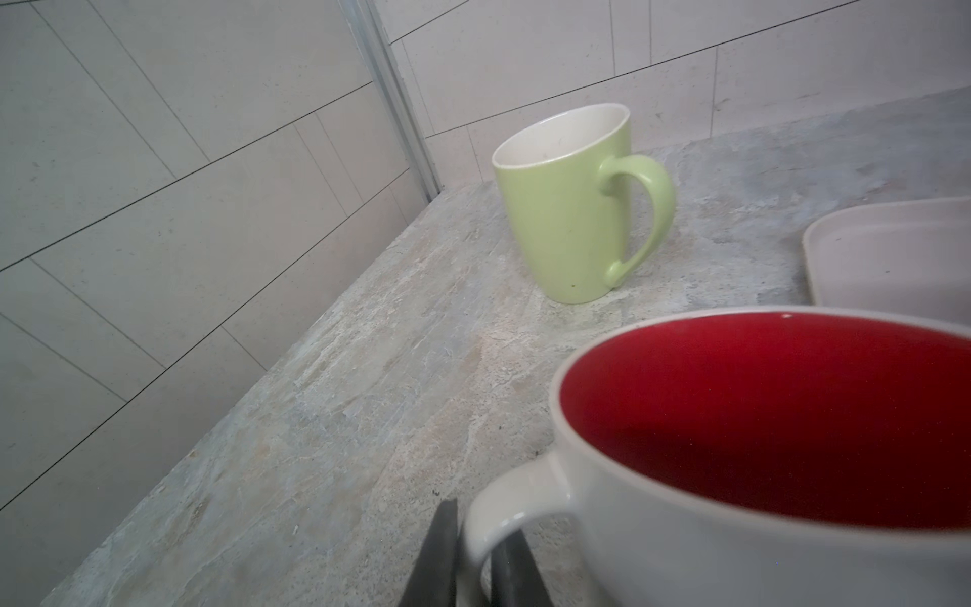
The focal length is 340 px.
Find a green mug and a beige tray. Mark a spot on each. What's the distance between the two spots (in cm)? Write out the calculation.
Green mug: pixel (564, 163), depth ≈ 18.0 cm
Beige tray: pixel (865, 241), depth ≈ 19.1 cm
Difference across the image ≈ 17.6 cm
Depth difference = 19.1 − 18.0 = 1.1 cm
Straight-line distance = √(difference across the image² + depth difference²) = √(17.6² + 1.1²) = 17.6 cm
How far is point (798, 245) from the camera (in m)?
0.209
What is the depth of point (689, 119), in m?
0.392
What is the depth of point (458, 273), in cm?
33.9
